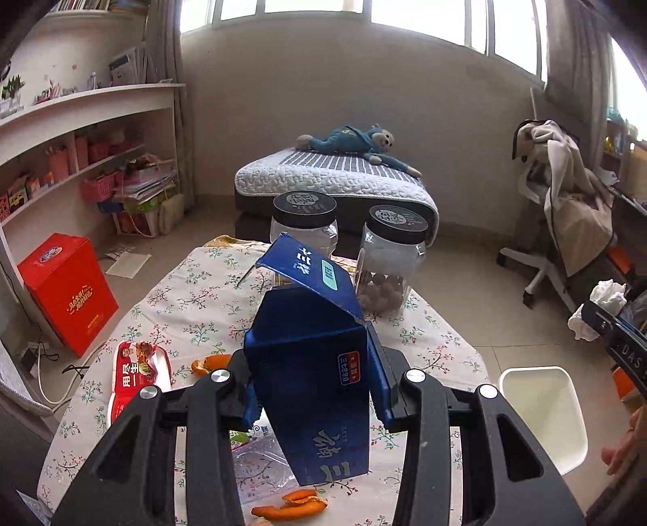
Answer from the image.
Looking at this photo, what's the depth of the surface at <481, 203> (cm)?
110.9 cm.

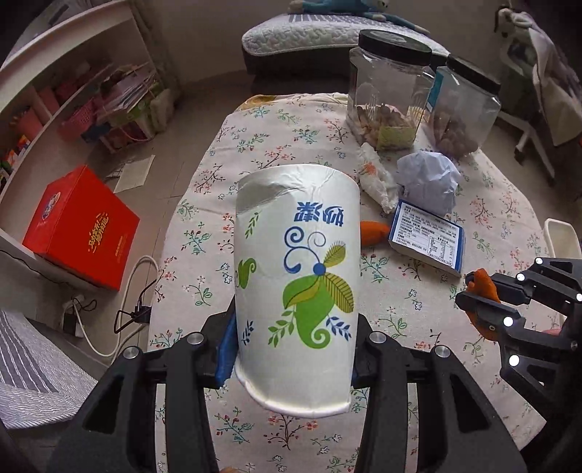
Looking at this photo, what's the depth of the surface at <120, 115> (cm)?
62.8 cm.

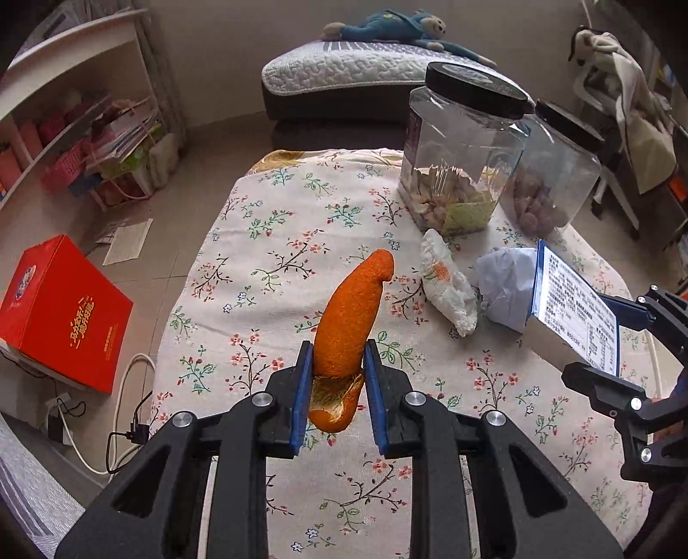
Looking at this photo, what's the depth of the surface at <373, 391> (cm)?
8.5 cm.

